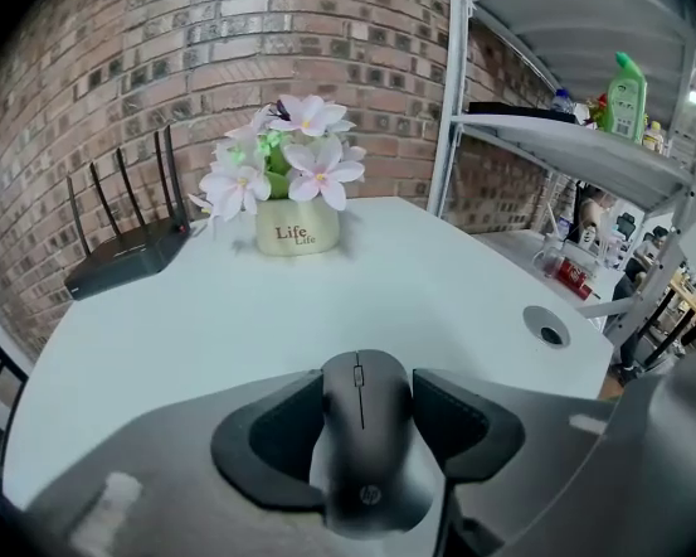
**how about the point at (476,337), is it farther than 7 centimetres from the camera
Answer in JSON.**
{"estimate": true}

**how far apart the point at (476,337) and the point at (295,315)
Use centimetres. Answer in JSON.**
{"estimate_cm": 17.0}

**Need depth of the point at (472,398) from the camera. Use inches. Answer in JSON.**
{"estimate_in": 2.1}

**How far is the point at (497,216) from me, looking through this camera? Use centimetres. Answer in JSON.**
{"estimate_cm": 73.2}

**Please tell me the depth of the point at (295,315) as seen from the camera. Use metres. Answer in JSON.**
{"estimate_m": 0.177}

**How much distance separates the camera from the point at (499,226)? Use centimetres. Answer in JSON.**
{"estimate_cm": 77.6}

